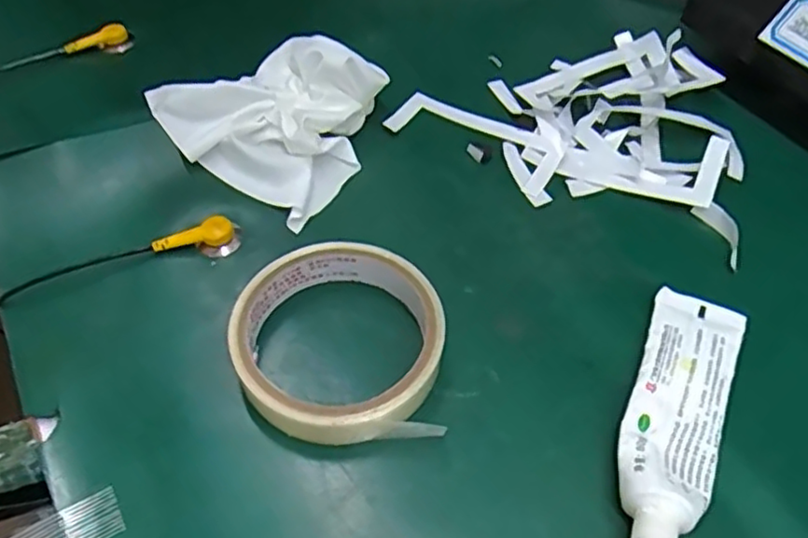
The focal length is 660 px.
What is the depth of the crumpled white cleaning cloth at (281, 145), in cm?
37.3
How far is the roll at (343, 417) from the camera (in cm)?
29.2
